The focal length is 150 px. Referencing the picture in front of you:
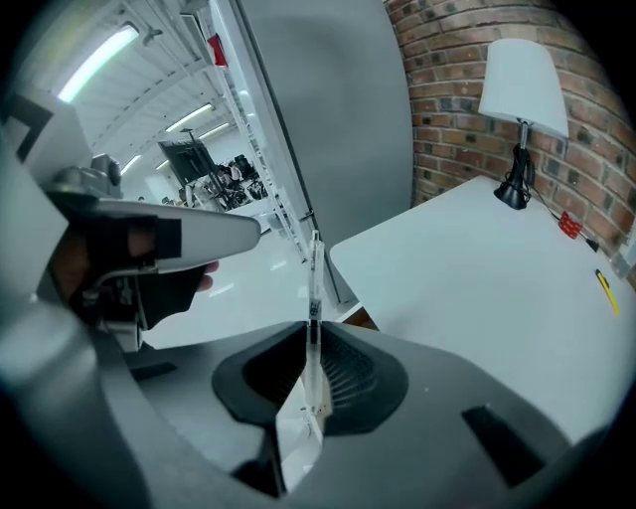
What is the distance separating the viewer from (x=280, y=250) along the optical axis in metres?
1.633

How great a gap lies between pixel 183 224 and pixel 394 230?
0.280m

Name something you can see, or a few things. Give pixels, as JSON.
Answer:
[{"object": "brick wall", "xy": [448, 108]}, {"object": "white desk", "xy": [467, 297]}, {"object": "yellow pen", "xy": [607, 290]}, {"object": "black-stemmed lamp", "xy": [522, 85]}, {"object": "thin clear pen", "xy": [314, 274]}]

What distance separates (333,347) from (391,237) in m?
0.210

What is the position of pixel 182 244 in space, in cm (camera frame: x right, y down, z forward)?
(-6.5, -0.2, 5.8)

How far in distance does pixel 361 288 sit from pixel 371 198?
465 millimetres

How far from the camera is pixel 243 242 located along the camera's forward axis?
0.309ft

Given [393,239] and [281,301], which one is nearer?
[393,239]

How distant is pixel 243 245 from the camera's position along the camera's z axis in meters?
0.095

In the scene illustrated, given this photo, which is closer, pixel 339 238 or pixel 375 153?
pixel 375 153

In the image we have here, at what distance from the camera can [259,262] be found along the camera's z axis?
1570 millimetres

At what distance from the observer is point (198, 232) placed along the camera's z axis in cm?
6.5

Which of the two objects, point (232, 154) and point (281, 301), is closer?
point (281, 301)

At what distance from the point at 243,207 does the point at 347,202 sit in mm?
2060

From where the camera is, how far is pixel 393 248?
0.733 ft

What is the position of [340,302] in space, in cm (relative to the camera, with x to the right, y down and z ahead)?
(14.9, 33.9, 89.9)

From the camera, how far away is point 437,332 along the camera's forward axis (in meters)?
0.124

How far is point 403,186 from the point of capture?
57.7 cm
